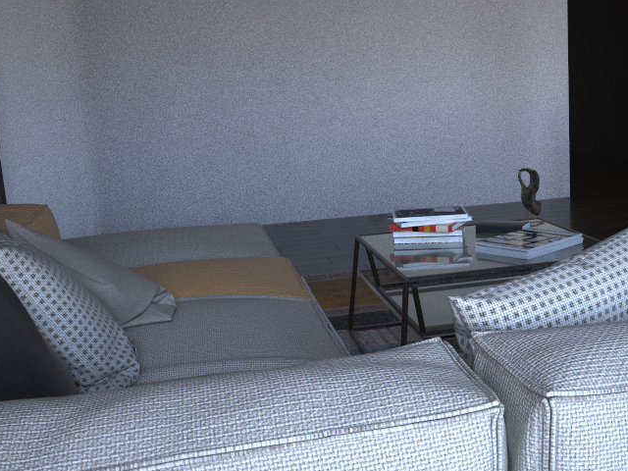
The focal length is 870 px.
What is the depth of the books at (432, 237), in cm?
319.4
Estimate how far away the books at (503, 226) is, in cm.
327.8
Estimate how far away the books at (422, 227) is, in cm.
316.3
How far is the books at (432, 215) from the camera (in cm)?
317.6
